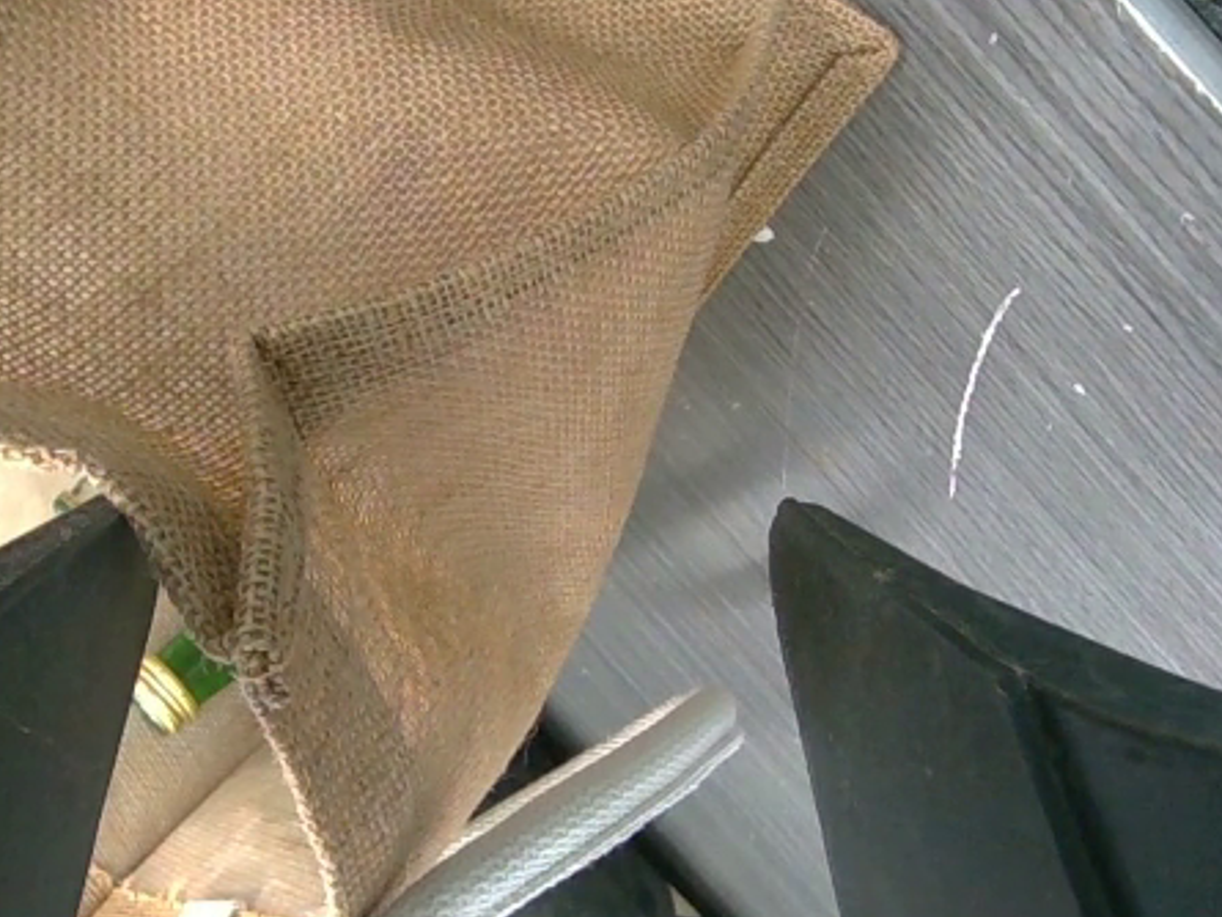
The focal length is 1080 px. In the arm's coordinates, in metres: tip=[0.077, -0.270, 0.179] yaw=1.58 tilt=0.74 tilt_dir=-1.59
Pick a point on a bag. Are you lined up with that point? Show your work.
Bag: pixel (295, 190)
Going straight down, the gripper lands at: (464, 509)
Offset right in the picture ≈ -0.074 m
Offset up in the picture ≈ -0.004 m
Picture right, in the arm's axes = (cos(yaw), sin(yaw)) = (cos(1.58), sin(1.58)) = (-0.009, 1.000)
Picture up, in the arm's axes = (-sin(yaw), cos(yaw)) = (-1.000, -0.009)
Move = offset right × picture right + offset up × picture up = -0.074 × (-0.009, 1.000) + (-0.004) × (-1.000, -0.009) = (0.005, -0.074) m
Target = tip + move = (0.077, -0.270) + (0.005, -0.074) = (0.082, -0.344) m
Length of the move = √(0.005² + (-0.074)²) = 0.074 m
Lined up (within 0.02 m)? 0.074 ≥ 0.02, so no
